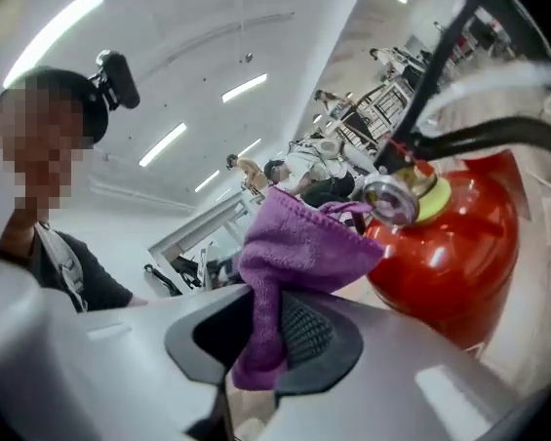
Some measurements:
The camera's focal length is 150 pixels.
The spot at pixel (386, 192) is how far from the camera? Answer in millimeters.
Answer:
Looks like 70 mm.
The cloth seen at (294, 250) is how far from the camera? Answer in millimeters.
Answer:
Looks like 99 mm.
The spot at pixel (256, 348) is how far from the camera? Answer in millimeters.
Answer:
Looks like 93 mm.
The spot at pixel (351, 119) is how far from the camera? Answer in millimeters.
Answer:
Looks like 1647 mm.
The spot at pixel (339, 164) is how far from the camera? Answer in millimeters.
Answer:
Looks like 1094 mm.
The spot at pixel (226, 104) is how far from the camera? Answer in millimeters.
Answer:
Looks like 3409 mm.
